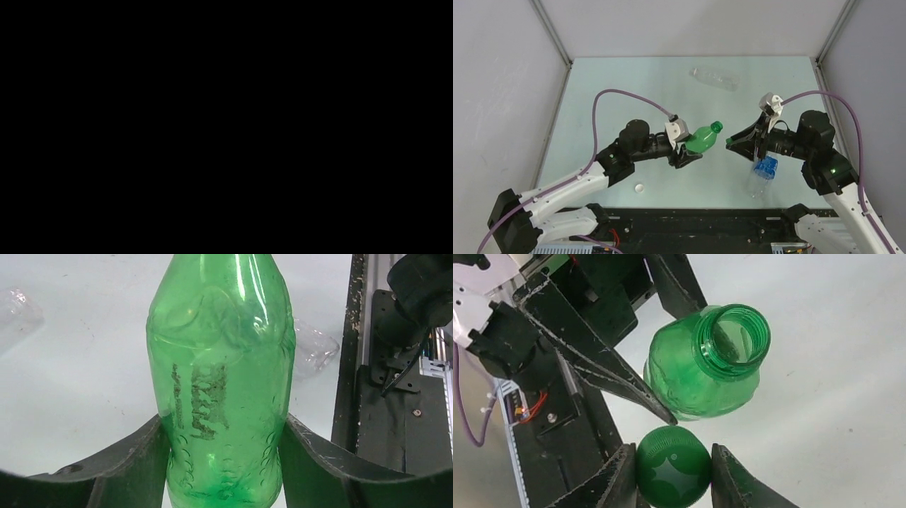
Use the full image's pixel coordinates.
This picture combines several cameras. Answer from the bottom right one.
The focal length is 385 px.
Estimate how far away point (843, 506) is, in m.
0.401
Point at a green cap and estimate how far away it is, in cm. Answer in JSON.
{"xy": [674, 468], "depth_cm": 13.6}
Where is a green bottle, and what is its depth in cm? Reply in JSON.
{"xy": [706, 372], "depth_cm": 17.3}
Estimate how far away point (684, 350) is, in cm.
18.8
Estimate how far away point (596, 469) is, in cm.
51.1
